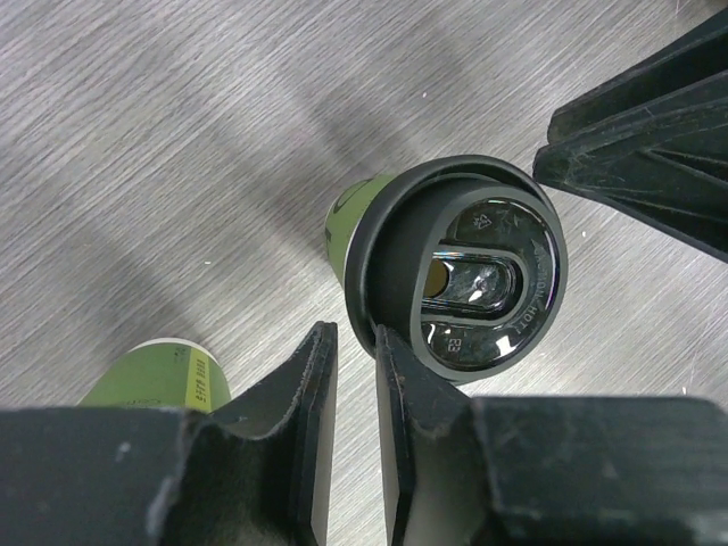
Given pixel (528, 66) and pixel (578, 152), the farther one from the lens is pixel (528, 66).
The vector from pixel (528, 66) to pixel (353, 250) has a length of 8 inches.
The distance from the camera to pixel (353, 250) is 6 inches.
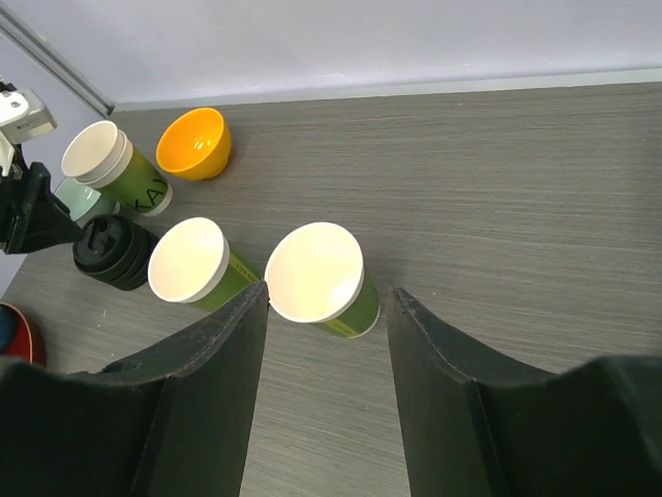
Given pixel (577, 406) and pixel (641, 16), the farther one from the lens is pixel (641, 16).
The vector from pixel (321, 142) to pixel (577, 406) has a length of 21 inches.
The distance from the camera to pixel (321, 142) is 22 inches.
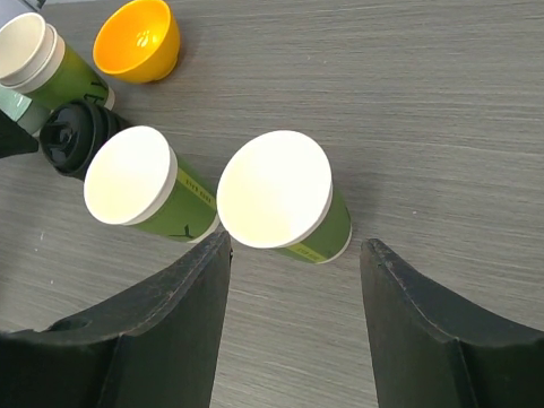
Given pixel (335, 46) and pixel (463, 381), the farther one from the lens is pixel (335, 46).
The vector from pixel (463, 381) to pixel (85, 1) has a length of 32 inches.
The distance from the camera to pixel (85, 1) is 28 inches.
